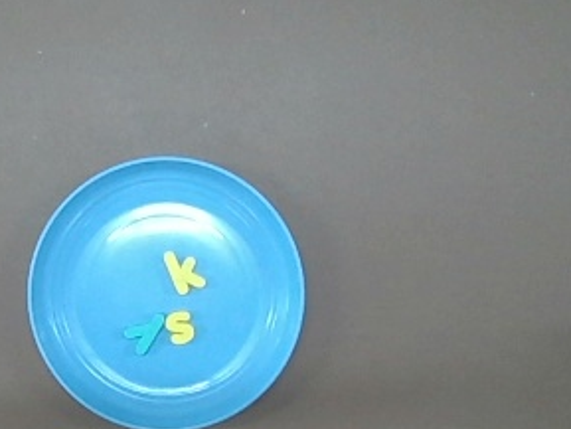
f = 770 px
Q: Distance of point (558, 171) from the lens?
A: 23.9 inches, roughly.
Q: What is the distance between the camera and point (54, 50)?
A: 21.9 inches from the camera.
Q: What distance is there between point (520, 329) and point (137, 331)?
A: 11.3 inches
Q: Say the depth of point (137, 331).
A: Its depth is about 21.6 inches.
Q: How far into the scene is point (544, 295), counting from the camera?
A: I'd estimate 23.8 inches.
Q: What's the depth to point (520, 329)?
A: I'd say 23.6 inches.
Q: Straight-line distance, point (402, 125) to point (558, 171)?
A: Straight line: 4.7 inches.
